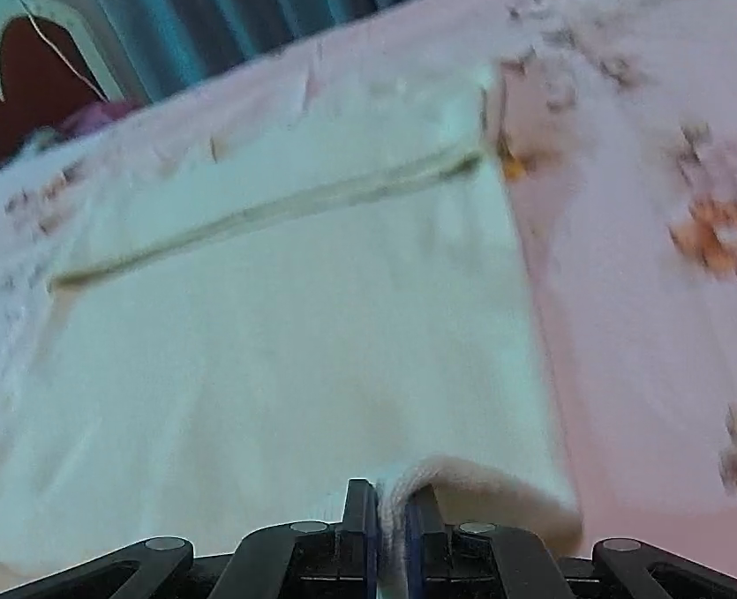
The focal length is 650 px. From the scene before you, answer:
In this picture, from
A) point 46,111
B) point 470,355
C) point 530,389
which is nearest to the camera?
point 530,389

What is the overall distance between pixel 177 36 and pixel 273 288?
1.57 meters

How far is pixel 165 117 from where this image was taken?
725mm

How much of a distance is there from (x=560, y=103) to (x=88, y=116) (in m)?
1.74

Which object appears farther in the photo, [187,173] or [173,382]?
[187,173]

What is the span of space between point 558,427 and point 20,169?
861 mm

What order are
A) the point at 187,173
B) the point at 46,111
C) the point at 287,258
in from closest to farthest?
the point at 287,258 → the point at 187,173 → the point at 46,111

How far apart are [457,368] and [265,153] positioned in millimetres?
314

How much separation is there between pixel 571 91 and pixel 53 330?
444 mm

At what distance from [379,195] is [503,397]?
201 millimetres

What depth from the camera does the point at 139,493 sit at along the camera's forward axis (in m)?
0.32

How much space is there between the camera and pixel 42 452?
373 millimetres

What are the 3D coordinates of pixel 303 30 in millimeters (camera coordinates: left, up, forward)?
(186, 760, 1744)

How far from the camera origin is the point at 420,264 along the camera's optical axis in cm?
37.1

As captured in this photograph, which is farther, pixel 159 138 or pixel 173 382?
pixel 159 138

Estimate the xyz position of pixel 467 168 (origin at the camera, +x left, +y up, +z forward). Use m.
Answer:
(-0.065, 0.087, 0.425)

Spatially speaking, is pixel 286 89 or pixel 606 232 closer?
pixel 606 232

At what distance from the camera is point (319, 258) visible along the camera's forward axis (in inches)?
16.20

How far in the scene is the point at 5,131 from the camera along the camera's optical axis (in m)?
1.90

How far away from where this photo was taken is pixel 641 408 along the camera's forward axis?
254mm

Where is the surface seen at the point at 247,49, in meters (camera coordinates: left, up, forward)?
(0.344, 0.711, 1.758)

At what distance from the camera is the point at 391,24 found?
2.251ft

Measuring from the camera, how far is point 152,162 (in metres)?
0.64
